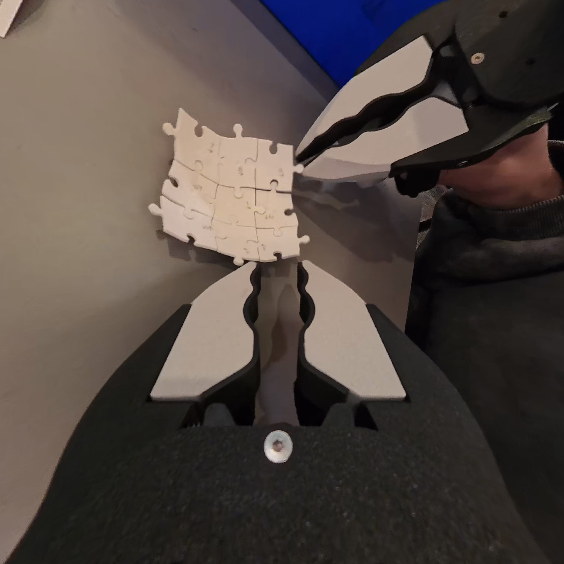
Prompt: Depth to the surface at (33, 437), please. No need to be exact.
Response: 0.09 meters

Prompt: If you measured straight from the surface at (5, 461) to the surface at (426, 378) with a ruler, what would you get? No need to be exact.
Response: 0.15 meters

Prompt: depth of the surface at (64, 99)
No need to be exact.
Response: 0.12 meters

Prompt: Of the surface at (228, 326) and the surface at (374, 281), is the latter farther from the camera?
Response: yes

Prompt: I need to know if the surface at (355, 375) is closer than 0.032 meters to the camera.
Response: no

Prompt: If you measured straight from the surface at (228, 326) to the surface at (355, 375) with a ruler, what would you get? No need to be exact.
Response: 0.04 meters

